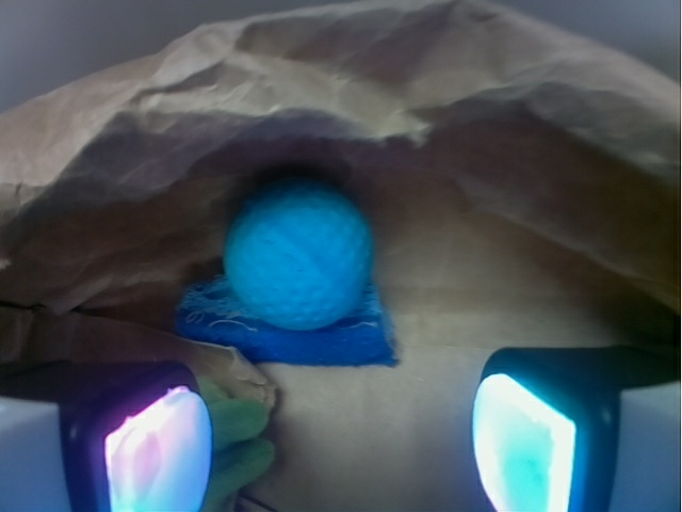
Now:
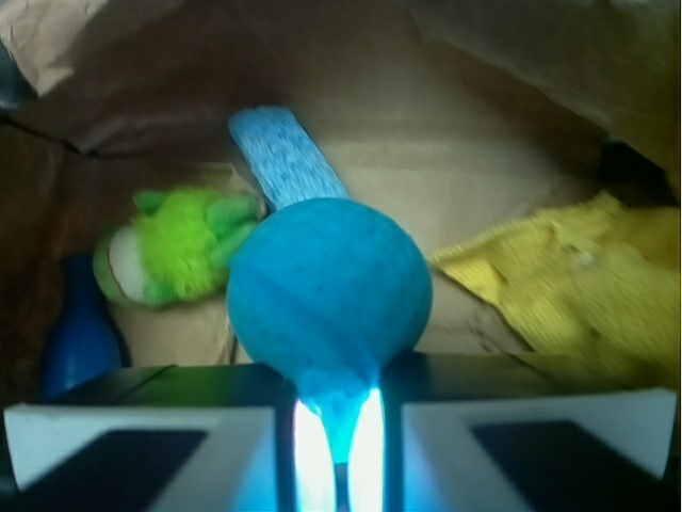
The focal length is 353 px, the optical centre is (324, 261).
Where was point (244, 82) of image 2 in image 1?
hidden
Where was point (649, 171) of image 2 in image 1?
out of view
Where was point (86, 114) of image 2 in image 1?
[63, 279]
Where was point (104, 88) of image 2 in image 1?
[86, 253]
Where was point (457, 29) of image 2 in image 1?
[521, 205]
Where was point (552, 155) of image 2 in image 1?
[619, 326]
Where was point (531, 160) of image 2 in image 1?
[596, 333]
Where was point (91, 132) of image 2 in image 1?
[70, 294]
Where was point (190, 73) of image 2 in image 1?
[191, 235]
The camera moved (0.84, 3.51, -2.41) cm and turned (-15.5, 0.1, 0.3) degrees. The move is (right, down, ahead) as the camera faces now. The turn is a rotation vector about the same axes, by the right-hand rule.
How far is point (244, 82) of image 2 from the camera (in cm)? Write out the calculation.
In image 1: hidden, so can't triangulate
Depth ≈ 14.2 cm
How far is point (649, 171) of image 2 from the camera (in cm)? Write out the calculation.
In image 1: out of view, so can't triangulate
Depth ≈ 11.2 cm
